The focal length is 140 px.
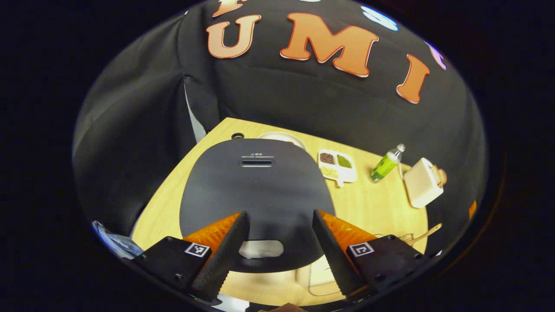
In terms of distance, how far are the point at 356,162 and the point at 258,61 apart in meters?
0.659

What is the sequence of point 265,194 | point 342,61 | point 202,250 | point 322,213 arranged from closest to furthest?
point 202,250, point 322,213, point 265,194, point 342,61

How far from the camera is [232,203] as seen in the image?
6.78 inches

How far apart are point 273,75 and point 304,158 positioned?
476mm

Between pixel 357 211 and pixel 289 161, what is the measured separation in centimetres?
32.3

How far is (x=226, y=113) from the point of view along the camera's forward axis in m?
0.780

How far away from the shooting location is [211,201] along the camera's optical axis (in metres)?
0.168

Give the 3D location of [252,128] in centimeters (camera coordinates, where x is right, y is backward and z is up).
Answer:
(-12.0, -66.4, 15.9)

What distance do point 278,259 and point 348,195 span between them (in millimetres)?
365

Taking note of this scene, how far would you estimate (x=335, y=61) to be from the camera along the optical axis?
366 mm

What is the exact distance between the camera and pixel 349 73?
0.385 meters

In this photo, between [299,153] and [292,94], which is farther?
[292,94]

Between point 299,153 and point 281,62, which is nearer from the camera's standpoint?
point 299,153

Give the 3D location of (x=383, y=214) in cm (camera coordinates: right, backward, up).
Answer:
(38.9, -35.1, -23.5)

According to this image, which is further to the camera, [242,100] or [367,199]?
[242,100]

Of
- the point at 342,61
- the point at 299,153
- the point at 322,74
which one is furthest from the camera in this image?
the point at 322,74

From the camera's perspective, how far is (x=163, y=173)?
2.497 feet

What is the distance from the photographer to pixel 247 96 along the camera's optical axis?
0.625 m

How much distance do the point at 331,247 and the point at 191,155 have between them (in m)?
0.583

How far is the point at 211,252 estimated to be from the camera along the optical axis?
66 millimetres

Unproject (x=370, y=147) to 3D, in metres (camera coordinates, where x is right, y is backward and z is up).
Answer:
(0.475, -0.587, 0.058)

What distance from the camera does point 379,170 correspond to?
41.7cm

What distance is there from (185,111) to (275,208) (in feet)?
3.297
